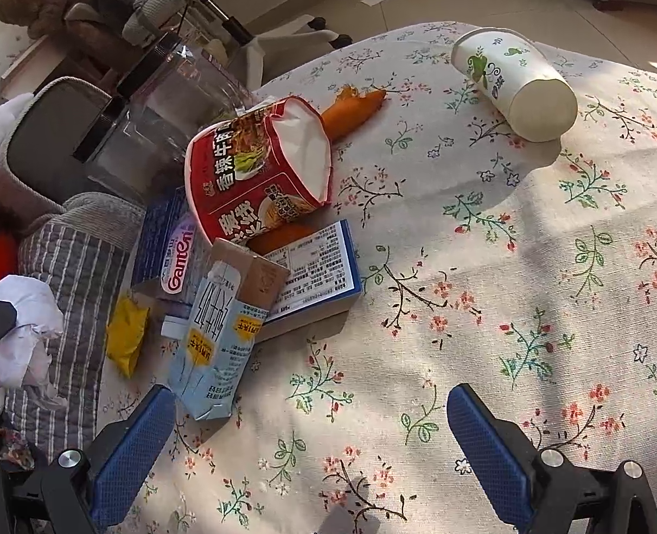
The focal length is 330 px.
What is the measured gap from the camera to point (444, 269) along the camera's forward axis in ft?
0.608

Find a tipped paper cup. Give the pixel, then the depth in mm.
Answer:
[514, 83], 154 mm

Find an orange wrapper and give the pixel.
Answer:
[351, 110]

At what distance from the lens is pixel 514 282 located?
0.162 m

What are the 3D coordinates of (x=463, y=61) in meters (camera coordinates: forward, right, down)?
(0.193, 0.098, -0.150)

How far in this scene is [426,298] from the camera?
18.6 centimetres

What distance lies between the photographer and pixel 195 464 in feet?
0.695

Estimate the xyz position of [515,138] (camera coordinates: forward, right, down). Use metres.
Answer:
(0.188, 0.126, -0.088)

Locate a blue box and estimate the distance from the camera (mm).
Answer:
(313, 273), 210 mm

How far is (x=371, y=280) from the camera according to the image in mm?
207

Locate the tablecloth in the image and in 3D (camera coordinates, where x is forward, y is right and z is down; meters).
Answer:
[503,322], at (0.157, 0.092, 0.027)

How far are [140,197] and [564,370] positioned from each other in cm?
45.0

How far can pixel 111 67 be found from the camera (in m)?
0.756

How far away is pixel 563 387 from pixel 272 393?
6.90 inches

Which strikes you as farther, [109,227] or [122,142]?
[109,227]

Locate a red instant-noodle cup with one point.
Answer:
(259,180)

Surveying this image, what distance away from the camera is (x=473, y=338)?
16.2cm

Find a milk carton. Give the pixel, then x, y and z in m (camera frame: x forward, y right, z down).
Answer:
[218, 343], at (0.197, -0.068, 0.047)

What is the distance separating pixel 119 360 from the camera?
0.929 ft

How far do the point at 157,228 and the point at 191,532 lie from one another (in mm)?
287

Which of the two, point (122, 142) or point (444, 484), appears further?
point (122, 142)

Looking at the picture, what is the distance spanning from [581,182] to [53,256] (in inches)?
21.22

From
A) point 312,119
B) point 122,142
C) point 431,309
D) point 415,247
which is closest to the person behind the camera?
point 431,309
